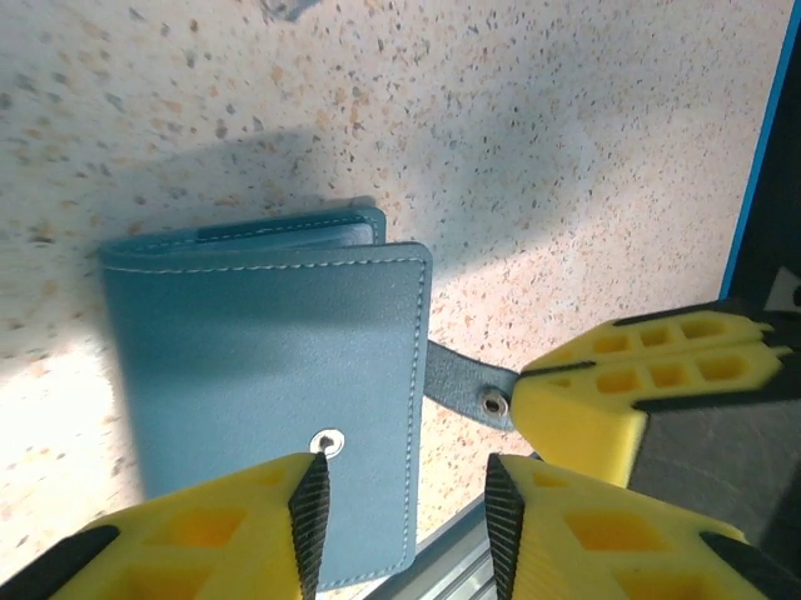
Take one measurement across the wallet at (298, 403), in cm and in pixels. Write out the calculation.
Physical size: about 7.2 cm
Endpoints: (132, 425), (422, 387)
Size in the image = sqrt((422 - 132)^2 + (425 - 387)^2) = 292 px
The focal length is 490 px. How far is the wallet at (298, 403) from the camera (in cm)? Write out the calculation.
Distance = focal length * physical size / size in the image = 490 * 7.2 / 292 = 12.1 cm
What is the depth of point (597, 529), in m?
0.070
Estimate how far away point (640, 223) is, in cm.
30.2
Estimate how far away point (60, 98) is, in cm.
9.7
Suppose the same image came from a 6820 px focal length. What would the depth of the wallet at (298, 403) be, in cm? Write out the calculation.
Distance = focal length * physical size / size in the image = 6820 * 7.2 / 292 = 168.2 cm
